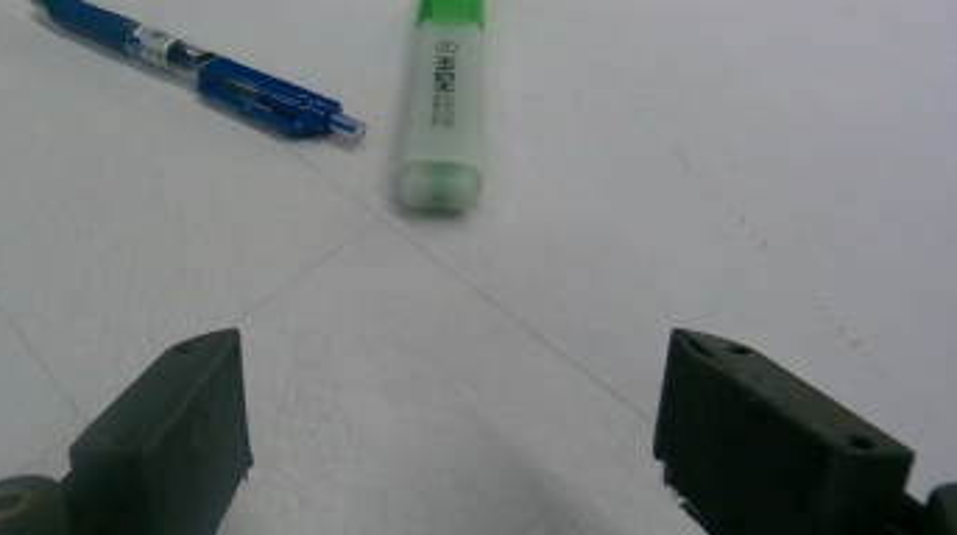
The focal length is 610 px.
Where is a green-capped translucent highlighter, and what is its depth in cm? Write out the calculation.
Position in the image: (442, 149)
Edge pixels: (408, 105), (481, 105)
Size in pixels = 481 − 408 = 73 px
Actual size ≈ 2.2 cm
Distance = focal length × actual size ÷ size in pixels = 610 × 2.2 ÷ 73 = 18.4 cm
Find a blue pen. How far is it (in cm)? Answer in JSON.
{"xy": [274, 104], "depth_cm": 19.0}
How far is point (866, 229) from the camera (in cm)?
17.3
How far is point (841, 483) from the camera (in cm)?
6.5
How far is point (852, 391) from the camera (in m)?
0.14
